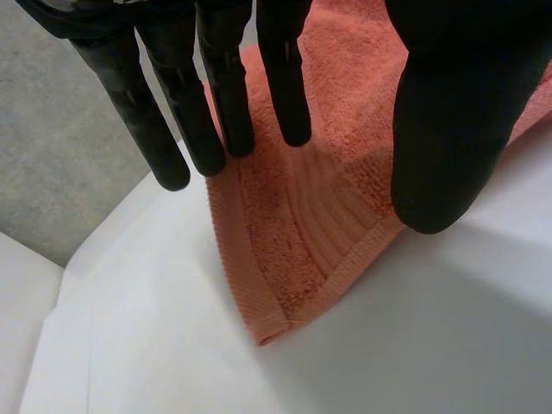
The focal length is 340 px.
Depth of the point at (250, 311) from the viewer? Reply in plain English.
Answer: The distance between the lens and the point at (250, 311) is 5 inches.
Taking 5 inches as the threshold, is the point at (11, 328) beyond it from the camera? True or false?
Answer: True
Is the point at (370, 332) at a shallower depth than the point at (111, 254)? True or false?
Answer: True
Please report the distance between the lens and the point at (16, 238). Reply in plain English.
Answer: The point at (16, 238) appears at a camera distance of 19 inches.
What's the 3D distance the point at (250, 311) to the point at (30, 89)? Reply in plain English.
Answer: The distance of the point at (250, 311) from the point at (30, 89) is about 19 inches.
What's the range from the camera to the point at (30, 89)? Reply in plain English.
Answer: The distance from the camera to the point at (30, 89) is 17 inches.
